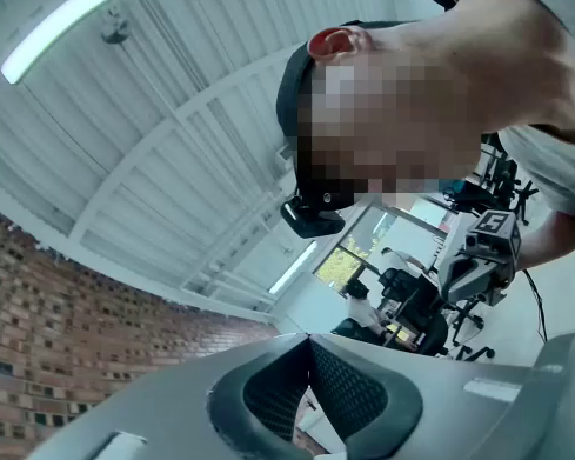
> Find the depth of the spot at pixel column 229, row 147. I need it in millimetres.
1662
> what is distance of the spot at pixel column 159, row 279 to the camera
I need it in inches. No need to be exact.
68
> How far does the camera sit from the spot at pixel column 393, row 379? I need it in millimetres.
41
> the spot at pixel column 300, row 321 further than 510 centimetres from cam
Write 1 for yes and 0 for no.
0
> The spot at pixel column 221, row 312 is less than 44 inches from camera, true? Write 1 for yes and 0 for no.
0
